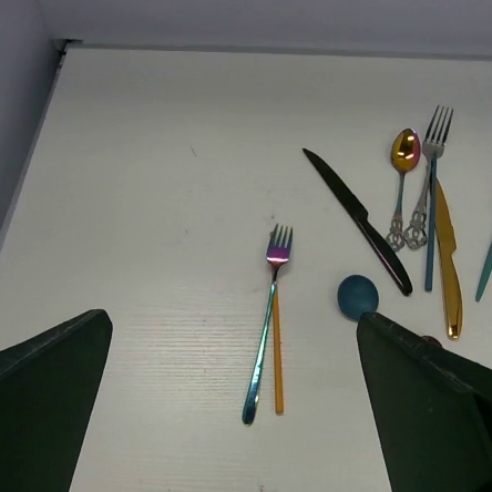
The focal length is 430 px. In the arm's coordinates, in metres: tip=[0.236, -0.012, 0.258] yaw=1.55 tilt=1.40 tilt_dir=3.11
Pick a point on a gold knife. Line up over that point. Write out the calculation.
Gold knife: pixel (444, 227)
Where the gripper would land: (237, 435)
Offset right in the image ≈ 0.223 m
Offset up in the image ≈ 0.214 m
Image right, in the arm's axes = (cos(yaw), sin(yaw)) = (cos(1.55), sin(1.55)) = (0.021, 1.000)
Image up, in the arm's axes = (-sin(yaw), cos(yaw)) = (-1.000, 0.021)
Move = offset right × image right + offset up × image up = 0.223 × (0.021, 1.000) + 0.214 × (-1.000, 0.021) = (-0.209, 0.227) m
Target = tip + move = (0.236, -0.012) + (-0.209, 0.227) = (0.027, 0.215) m
Length of the move = √((-0.209)² + 0.227²) = 0.309 m
Lined up already (within 0.02 m)? 0.309 ≥ 0.02, so no
